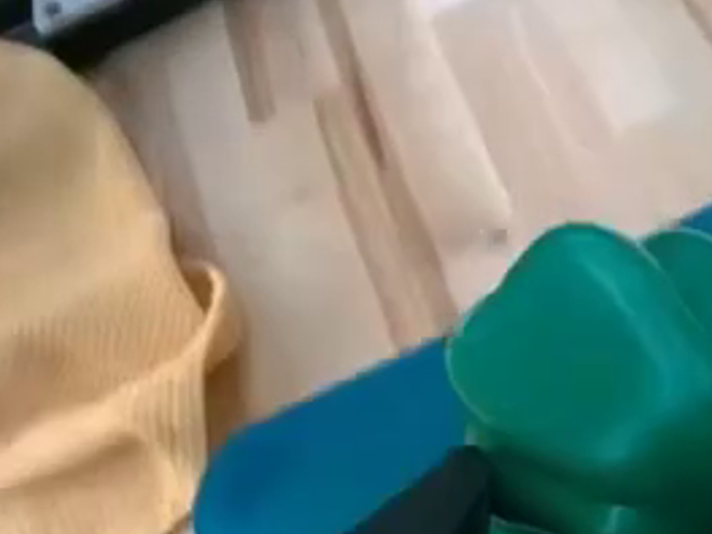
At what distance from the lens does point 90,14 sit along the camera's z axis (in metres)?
0.477

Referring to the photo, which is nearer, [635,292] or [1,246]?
[635,292]

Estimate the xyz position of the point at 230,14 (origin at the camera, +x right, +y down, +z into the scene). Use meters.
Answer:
(-0.060, -0.127, 0.475)

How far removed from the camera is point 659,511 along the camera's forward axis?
0.083 m

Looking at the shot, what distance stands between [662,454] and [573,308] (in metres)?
0.020

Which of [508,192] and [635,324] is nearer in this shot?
[635,324]

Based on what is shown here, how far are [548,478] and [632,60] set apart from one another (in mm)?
287

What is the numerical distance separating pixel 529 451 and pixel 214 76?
0.385 meters

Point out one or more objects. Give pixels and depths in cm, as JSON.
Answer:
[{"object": "green toy pepper", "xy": [635, 424], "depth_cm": 8.3}]

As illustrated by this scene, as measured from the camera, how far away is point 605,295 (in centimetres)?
9.1

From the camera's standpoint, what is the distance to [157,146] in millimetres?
436

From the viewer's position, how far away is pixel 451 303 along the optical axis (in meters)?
0.313

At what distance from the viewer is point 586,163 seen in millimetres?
322

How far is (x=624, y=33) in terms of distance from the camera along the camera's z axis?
35.1 cm

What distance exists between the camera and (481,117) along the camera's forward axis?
358mm

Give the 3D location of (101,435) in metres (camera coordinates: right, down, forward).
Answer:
(-0.083, 0.057, 0.312)

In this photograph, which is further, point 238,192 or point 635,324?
point 238,192

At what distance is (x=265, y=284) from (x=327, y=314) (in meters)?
0.034
